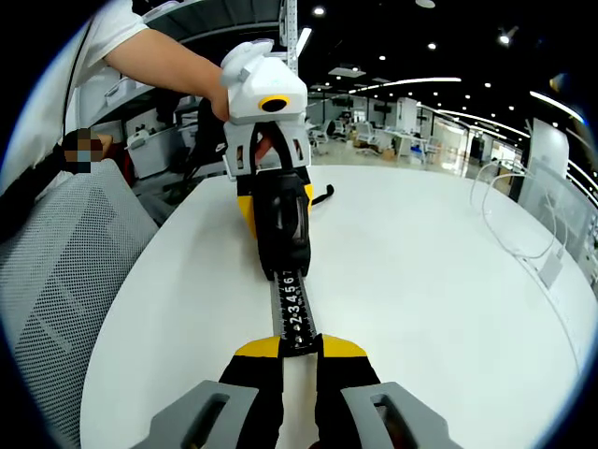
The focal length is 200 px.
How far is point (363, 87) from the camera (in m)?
4.39
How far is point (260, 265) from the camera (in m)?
0.20
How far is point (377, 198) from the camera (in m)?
0.34
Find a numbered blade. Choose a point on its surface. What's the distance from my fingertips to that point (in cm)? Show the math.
Where the fingertips would meet: at (308, 328), depth ≈ 12.5 cm
Numbered blade: at (297, 329), depth ≈ 11.8 cm
Forward = object depth - fingertip depth = 11.8 - 12.5 = -0.7 cm
Right of the fingertips ≈ -0.7 cm
Down from the fingertips ≈ -0.3 cm
Straight-line distance = sqrt(forward^2 + right^2 + down^2) = sqrt((-0.7)^2 + (-0.7)^2 + (-0.3)^2) = 1.0 cm
